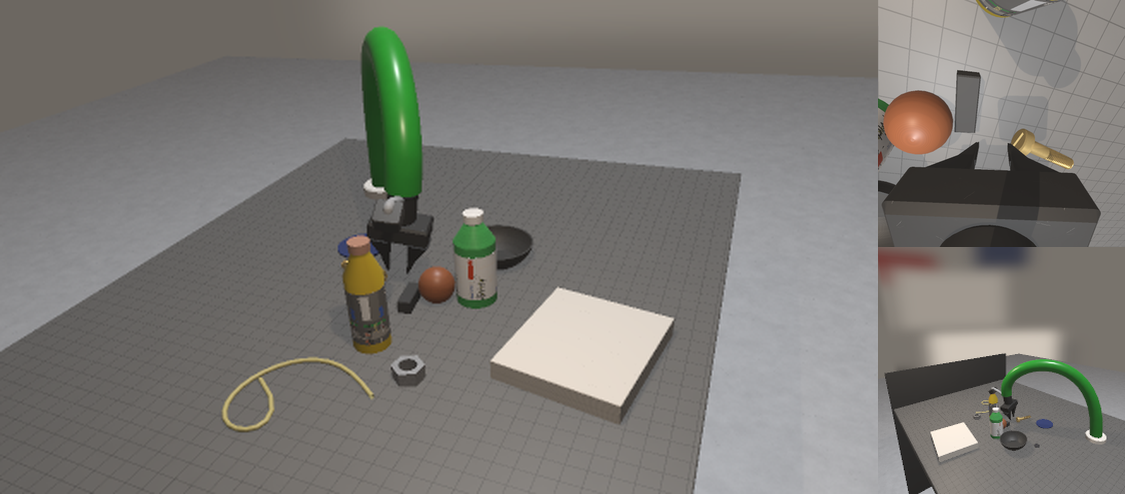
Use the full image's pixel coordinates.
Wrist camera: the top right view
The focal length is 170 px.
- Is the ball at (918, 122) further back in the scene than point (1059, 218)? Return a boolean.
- True
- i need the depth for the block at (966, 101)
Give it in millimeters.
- I'd say 156 millimeters.
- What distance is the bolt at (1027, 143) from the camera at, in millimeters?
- I'd say 185 millimeters.
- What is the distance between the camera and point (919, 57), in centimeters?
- Somewhere near 15.0 centimeters.
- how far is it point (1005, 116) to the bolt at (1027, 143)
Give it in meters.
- Close to 0.039 meters.
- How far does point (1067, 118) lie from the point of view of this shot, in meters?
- 0.215 meters, roughly.
